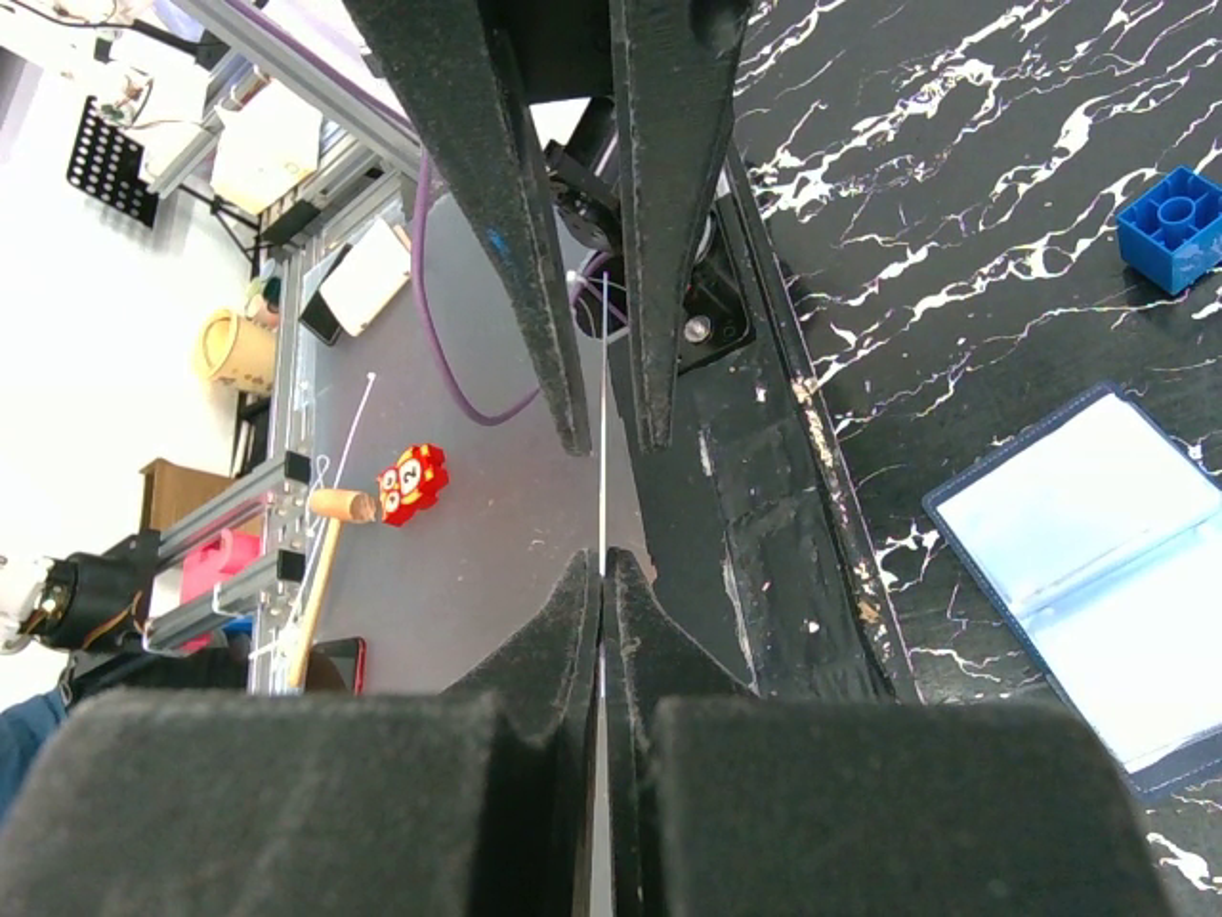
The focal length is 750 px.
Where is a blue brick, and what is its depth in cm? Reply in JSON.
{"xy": [1169, 234], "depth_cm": 32.7}
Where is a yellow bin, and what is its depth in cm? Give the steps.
Location: (235, 352)
Opposite edges: (229, 384), (247, 320)
Apparent size = √((247 - 229)² + (384 - 320)²) = 66 px
Physical size ≈ 21.2 cm
Distance from the camera = focal length · physical size / apparent size = 750 · 21.2 / 66 = 240.9 cm
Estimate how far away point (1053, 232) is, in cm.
39.4
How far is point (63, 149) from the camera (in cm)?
233.7
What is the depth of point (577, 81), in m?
0.155
